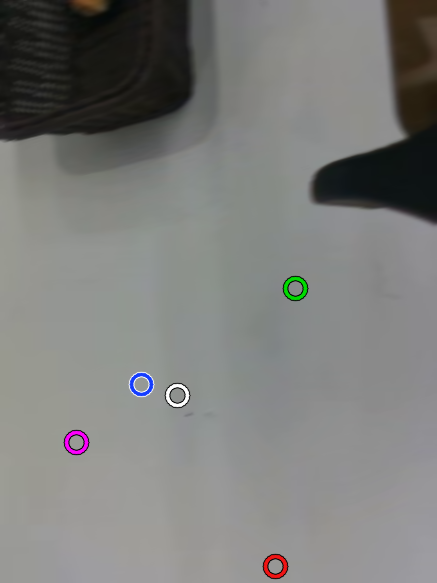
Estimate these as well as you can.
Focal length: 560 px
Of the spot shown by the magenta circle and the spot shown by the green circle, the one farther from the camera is the spot shown by the magenta circle.
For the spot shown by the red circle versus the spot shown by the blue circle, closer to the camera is the spot shown by the red circle.
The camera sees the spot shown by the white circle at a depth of 507 millimetres.
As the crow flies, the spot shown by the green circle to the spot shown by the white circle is 150 millimetres.
